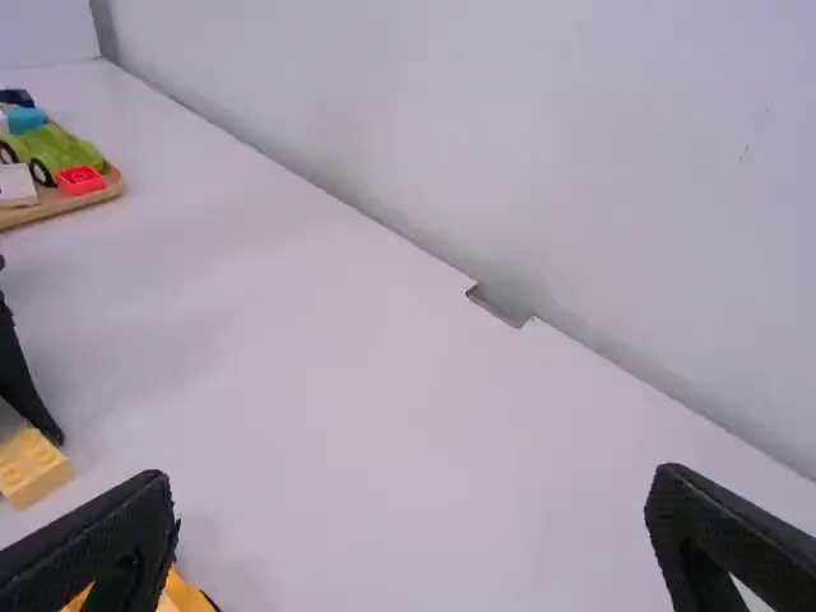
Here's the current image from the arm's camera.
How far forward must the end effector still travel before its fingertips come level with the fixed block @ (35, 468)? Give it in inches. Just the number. 5.6
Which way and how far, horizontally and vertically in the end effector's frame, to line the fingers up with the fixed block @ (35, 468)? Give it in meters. left: 0.212, down: 0.128
